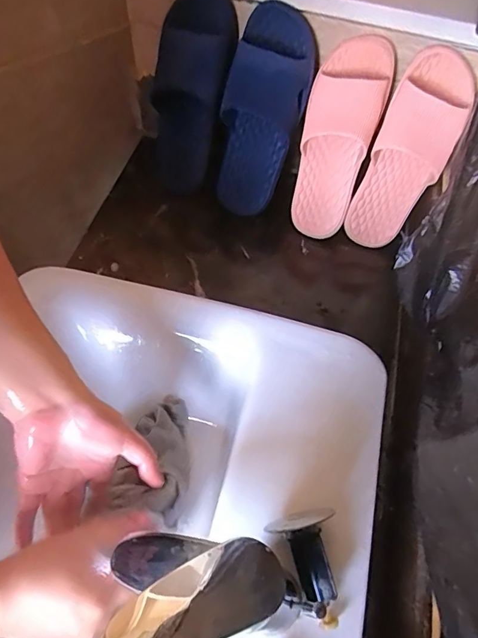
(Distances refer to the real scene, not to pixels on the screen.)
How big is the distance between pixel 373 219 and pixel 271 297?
195mm

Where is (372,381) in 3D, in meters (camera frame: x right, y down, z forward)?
(0.137, 0.065, 0.458)

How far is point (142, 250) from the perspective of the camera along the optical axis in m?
0.672

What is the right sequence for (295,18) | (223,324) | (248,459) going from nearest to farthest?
1. (248,459)
2. (223,324)
3. (295,18)

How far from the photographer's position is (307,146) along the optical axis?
641 mm

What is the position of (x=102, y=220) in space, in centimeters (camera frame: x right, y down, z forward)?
(-21.3, -15.4, 69.3)

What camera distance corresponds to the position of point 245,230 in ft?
2.272

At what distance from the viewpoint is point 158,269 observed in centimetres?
66.3

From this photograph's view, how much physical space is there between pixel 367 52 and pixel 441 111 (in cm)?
12.3

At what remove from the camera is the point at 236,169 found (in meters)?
0.698

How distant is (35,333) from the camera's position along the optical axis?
14.41 inches

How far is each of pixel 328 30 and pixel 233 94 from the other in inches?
5.92

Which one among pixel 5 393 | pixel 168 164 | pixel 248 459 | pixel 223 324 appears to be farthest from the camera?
pixel 168 164

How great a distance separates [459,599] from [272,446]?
20.5cm

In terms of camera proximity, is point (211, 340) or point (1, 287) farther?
point (211, 340)

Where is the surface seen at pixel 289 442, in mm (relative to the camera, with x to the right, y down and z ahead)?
(50, 122, 435)

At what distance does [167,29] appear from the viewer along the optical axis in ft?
2.056

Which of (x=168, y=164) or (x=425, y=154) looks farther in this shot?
(x=168, y=164)

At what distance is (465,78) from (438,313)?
374 mm

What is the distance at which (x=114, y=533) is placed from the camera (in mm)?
353

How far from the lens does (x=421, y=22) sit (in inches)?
22.49

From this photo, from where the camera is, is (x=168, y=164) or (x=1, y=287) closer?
(x=1, y=287)

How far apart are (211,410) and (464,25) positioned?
55.8cm
